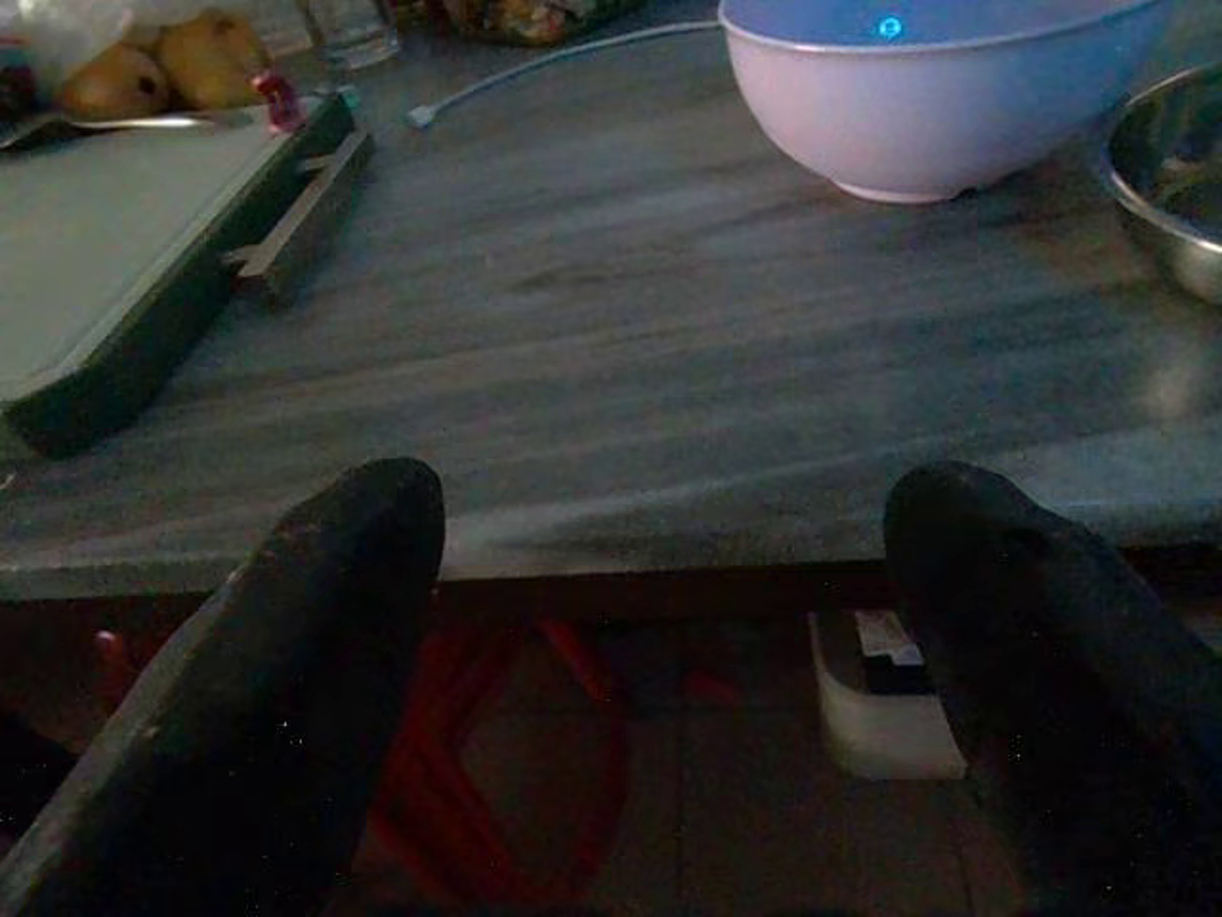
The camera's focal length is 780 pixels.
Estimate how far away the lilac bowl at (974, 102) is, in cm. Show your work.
Actual size ~ 10.3 cm
Endpoints: (745, 102), (1114, 102)
Apparent size = 1114 - 745 = 369 px
Depth = focal length * actual size / apparent size = 780 * 10.3 / 369 = 21.8 cm
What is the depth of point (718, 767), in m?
0.845
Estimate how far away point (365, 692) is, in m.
0.073
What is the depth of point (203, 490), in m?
0.216
